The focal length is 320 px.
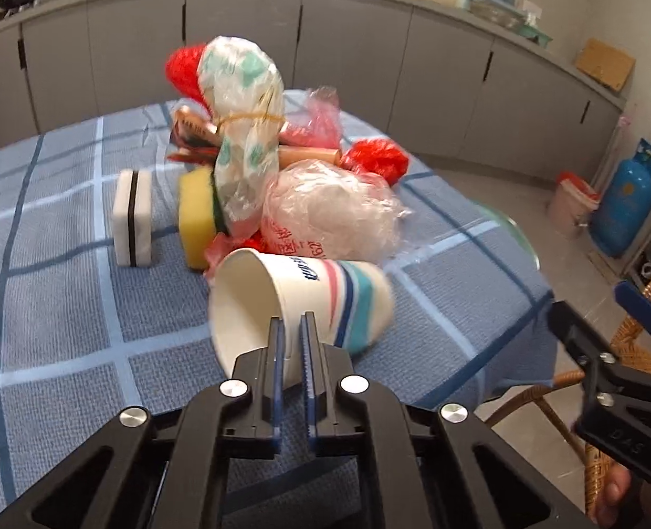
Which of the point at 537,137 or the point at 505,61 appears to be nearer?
the point at 505,61

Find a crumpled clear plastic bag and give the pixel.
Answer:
[333, 209]

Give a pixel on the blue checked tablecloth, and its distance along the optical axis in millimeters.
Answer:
(28, 298), 168 millimeters

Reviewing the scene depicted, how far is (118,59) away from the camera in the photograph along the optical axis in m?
0.891

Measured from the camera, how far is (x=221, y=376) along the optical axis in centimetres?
17.2

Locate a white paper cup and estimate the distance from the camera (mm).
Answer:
(323, 303), 141 mm

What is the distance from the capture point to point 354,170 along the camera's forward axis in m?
0.277

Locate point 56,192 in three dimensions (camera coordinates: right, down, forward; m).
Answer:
(-0.284, -0.074, 0.252)

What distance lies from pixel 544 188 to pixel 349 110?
4.474 ft

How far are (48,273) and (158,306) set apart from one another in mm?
109

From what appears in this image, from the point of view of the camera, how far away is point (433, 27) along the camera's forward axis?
97.6cm

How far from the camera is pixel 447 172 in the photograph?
1.484 m

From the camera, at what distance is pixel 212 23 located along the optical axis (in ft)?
2.905

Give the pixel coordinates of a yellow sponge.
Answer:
(196, 219)

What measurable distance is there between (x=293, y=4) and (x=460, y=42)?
0.691 m

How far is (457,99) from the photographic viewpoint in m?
1.221

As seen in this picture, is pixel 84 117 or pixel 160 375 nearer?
pixel 160 375

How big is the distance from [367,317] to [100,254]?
0.675 feet

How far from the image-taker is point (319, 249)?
18.0 cm

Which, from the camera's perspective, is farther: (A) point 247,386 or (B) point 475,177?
(B) point 475,177

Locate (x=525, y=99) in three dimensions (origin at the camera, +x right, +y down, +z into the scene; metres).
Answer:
(1.012, -0.773, 1.219)

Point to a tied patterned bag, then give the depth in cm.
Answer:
(243, 125), 20.0 cm
